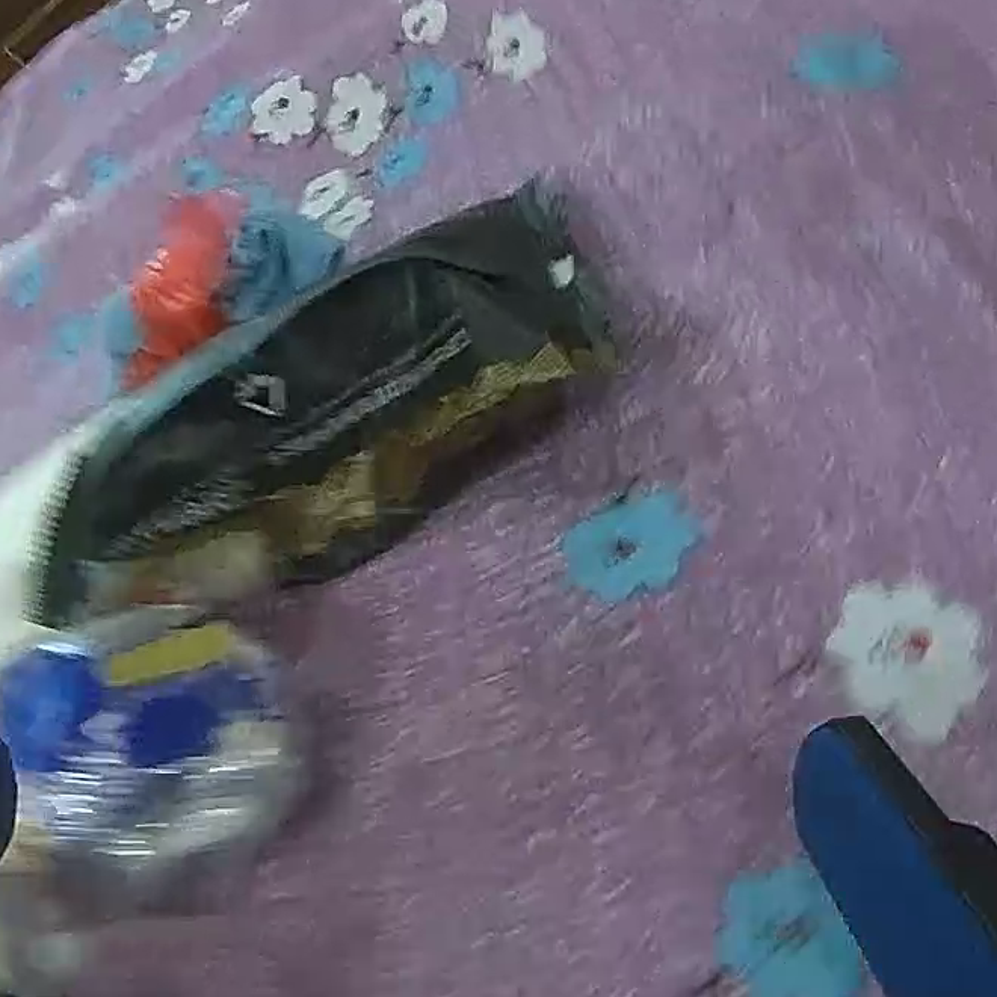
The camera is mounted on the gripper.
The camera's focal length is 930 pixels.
breadth of the black packet - 0.051 m
